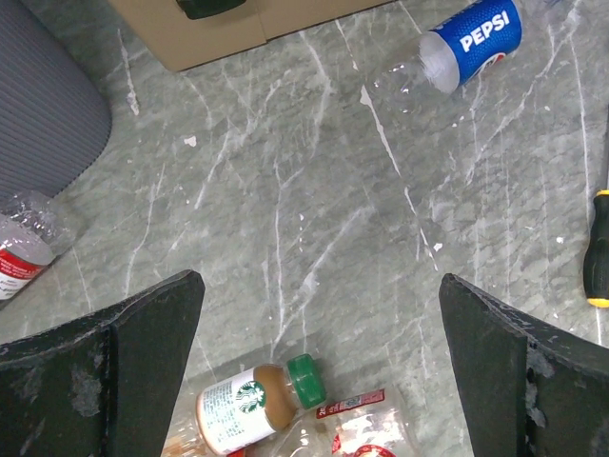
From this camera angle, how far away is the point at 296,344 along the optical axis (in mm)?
364

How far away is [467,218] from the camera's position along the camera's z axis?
369 mm

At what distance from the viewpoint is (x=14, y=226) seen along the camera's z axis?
351 mm

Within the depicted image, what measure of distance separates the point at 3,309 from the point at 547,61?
578 mm

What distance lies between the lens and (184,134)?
41.9 centimetres

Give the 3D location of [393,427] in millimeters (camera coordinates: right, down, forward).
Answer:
(64, 142, 287)

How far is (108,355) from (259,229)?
0.299 m

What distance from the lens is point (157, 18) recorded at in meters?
0.345

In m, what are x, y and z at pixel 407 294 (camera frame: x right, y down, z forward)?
(0.093, 0.059, 0.361)

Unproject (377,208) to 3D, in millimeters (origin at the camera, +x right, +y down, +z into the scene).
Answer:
(69, -19, 381)

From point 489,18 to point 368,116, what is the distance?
13.5 cm

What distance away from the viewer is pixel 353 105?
40.6 cm

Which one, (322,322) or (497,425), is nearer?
(497,425)

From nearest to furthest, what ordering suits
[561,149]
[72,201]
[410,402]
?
1. [410,402]
2. [561,149]
3. [72,201]

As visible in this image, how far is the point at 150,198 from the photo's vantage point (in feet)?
1.340

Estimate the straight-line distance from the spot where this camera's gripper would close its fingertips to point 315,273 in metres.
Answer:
0.227

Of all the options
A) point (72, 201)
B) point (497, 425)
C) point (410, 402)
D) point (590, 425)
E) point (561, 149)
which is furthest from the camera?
point (72, 201)

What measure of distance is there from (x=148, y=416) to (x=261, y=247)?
0.277 metres

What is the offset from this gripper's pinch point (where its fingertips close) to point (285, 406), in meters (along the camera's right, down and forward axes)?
(-0.019, 0.116, 0.163)

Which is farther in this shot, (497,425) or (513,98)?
(513,98)

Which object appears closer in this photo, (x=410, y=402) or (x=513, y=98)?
(x=410, y=402)

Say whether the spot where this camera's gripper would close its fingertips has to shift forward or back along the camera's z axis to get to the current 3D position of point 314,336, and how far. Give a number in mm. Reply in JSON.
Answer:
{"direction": "forward", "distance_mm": 214}

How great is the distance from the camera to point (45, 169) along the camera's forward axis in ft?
1.253

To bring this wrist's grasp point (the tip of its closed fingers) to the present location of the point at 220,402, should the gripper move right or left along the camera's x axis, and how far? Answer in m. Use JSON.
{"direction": "left", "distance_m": 0.069}

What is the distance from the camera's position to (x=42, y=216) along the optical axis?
0.359m

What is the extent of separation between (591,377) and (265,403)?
0.281 meters

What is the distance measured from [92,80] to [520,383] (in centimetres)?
48.6
